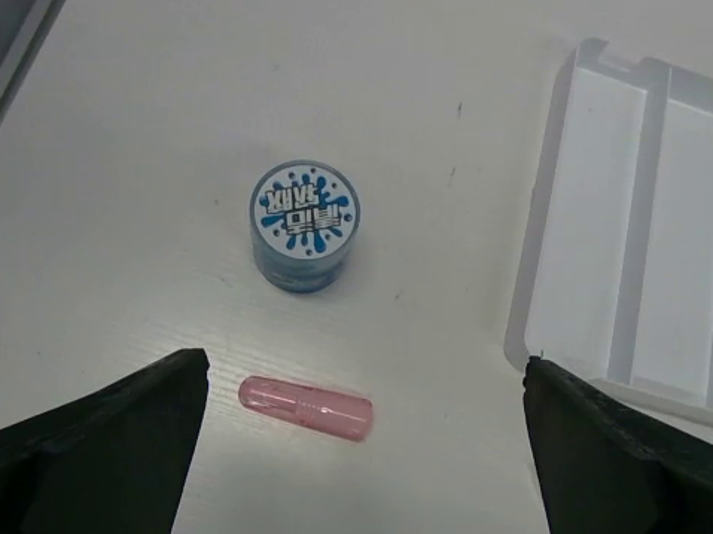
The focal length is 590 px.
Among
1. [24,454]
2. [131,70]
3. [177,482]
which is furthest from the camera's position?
[131,70]

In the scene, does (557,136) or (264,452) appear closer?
(264,452)

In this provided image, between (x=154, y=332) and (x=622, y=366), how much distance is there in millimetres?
322

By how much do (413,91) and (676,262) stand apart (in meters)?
0.241

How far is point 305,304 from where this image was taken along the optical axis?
39.4 cm

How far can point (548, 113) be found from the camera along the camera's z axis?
1.514 ft

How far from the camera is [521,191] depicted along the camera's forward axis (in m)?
0.440

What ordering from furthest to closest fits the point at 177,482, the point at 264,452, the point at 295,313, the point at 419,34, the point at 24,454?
the point at 419,34 → the point at 295,313 → the point at 264,452 → the point at 177,482 → the point at 24,454

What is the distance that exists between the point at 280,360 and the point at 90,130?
0.204 meters

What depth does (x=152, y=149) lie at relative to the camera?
412 millimetres

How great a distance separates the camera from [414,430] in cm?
37.9

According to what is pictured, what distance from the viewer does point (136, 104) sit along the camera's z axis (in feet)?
1.377

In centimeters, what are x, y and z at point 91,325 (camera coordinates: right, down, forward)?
(-16.6, 3.7, 37.3)

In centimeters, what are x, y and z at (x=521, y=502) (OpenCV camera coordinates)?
(11.0, 15.6, 37.4)

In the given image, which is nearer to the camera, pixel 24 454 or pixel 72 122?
pixel 24 454

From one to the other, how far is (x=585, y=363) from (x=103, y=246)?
1.107ft

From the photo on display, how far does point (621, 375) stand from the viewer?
404 mm

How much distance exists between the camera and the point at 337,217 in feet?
1.117

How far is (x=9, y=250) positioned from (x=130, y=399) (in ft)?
1.071

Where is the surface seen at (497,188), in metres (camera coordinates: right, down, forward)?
(0.106, -0.059, 0.438)

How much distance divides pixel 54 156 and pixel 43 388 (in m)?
0.154

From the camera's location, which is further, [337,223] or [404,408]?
[404,408]

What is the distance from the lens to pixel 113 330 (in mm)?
373
